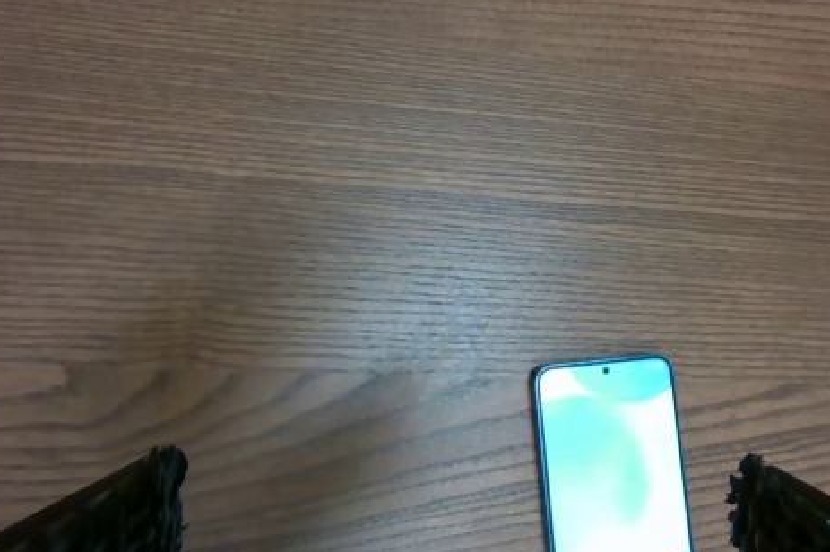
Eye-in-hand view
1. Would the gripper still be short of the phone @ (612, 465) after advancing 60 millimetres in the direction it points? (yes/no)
Yes.
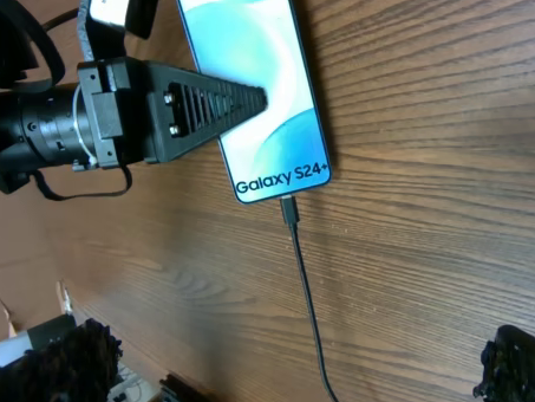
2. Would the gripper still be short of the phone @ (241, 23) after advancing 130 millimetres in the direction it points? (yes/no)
Yes.
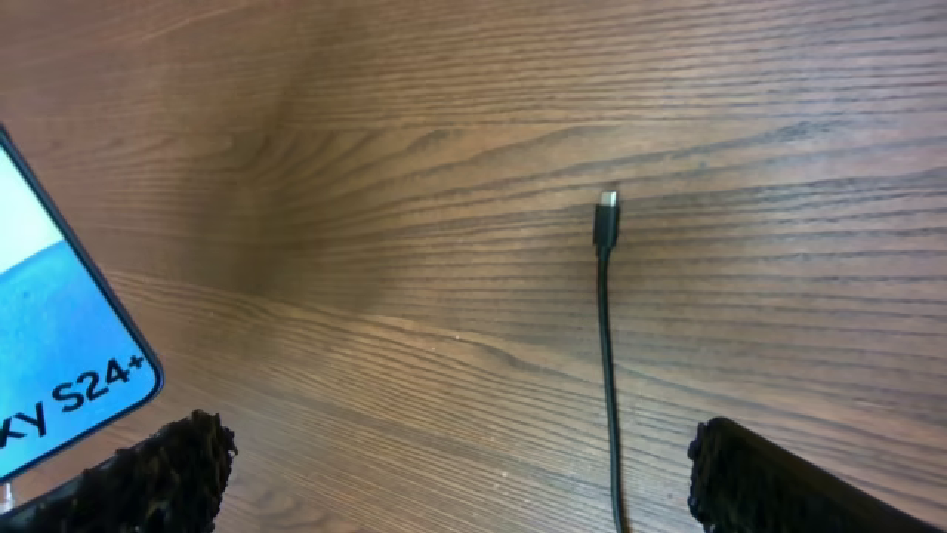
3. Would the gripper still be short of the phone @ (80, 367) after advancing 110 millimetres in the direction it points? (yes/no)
No.
